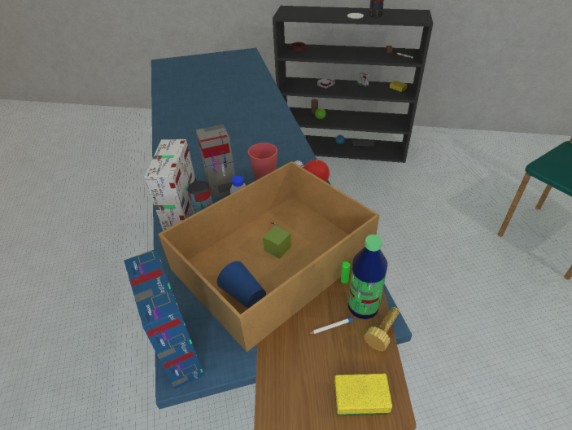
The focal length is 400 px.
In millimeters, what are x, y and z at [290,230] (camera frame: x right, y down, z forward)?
(13, 42, 1054)

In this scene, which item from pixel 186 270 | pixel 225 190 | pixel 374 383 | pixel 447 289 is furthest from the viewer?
pixel 447 289

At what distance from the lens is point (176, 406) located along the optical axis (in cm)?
159.5

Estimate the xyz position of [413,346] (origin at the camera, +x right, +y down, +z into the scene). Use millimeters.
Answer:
(562, 579, 1739)

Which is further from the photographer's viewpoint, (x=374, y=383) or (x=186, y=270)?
(x=186, y=270)

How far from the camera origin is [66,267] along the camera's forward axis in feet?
7.108

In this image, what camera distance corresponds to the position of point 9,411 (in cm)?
161.3

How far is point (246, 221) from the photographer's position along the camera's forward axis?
1072 millimetres

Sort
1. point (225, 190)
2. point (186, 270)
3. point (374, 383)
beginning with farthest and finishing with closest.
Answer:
point (225, 190), point (186, 270), point (374, 383)

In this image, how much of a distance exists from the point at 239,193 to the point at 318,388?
0.489 m

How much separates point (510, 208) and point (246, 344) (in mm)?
1823

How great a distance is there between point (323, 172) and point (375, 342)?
1.729 feet

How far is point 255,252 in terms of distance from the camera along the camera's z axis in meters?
1.003

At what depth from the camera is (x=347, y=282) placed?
0.923 m

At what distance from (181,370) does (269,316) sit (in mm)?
190

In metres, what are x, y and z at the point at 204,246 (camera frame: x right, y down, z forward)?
(-0.203, 0.079, 1.010)

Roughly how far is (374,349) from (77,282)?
1796mm

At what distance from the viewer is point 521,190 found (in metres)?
1.981

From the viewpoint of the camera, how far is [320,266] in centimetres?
84.0

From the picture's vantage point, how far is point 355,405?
2.260 feet

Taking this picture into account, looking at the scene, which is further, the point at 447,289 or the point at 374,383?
the point at 447,289

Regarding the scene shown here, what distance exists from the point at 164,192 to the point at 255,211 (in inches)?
9.38

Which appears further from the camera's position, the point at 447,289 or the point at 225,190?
the point at 447,289
